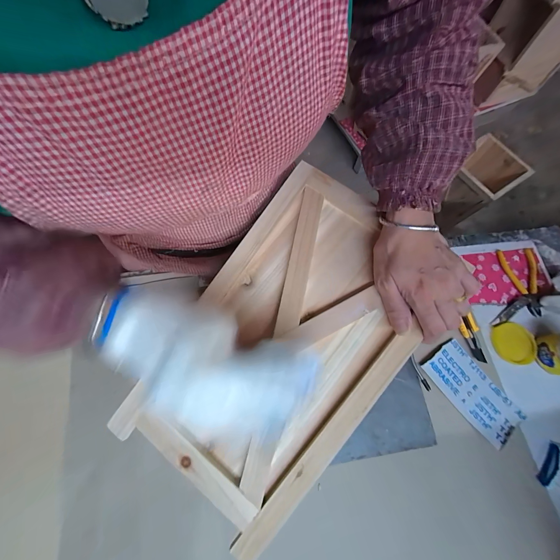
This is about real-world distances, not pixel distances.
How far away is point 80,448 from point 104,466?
2.09 inches

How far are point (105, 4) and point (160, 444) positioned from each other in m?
0.332

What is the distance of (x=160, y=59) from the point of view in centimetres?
12.3

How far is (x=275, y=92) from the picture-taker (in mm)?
162

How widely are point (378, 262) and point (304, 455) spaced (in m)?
0.211

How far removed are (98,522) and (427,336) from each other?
565 mm

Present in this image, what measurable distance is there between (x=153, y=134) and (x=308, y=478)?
31.0 cm

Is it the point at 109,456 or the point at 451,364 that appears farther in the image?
the point at 451,364

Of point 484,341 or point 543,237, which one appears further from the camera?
point 543,237

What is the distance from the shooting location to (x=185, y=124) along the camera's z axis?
15.0cm

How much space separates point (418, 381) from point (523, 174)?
3.430ft

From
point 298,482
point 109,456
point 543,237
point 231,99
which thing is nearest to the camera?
point 231,99

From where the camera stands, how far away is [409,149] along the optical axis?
8.67 inches

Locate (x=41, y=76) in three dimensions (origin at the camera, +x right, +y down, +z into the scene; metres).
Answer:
(-0.105, -0.089, 0.107)

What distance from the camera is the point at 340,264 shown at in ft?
0.948

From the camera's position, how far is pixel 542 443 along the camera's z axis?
440 mm

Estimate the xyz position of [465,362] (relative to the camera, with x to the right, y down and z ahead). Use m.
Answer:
(0.365, 0.163, 0.480)

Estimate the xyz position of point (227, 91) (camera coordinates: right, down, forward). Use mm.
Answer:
(-31, -112, 144)

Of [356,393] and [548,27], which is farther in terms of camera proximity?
[548,27]

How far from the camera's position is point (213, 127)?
156 mm

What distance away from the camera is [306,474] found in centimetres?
23.7

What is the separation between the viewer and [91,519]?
0.387m

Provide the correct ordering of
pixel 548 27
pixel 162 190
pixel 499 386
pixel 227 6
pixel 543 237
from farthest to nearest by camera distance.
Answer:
pixel 548 27 → pixel 543 237 → pixel 499 386 → pixel 162 190 → pixel 227 6
